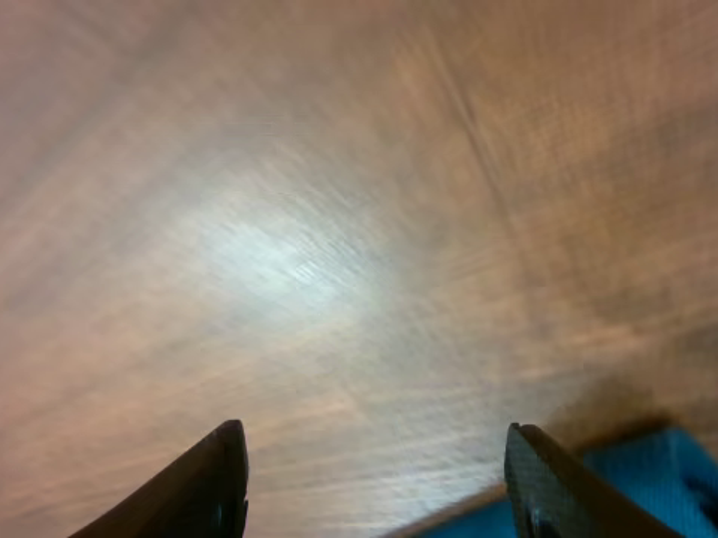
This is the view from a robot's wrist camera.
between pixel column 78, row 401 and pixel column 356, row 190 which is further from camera Pixel column 78, row 401
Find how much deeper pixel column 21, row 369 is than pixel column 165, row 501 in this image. 8.8 inches
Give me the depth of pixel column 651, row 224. 4.6 inches
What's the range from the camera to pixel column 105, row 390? 9.9 inches
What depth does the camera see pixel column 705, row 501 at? 4.7 inches
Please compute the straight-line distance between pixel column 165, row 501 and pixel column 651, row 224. 4.7 inches
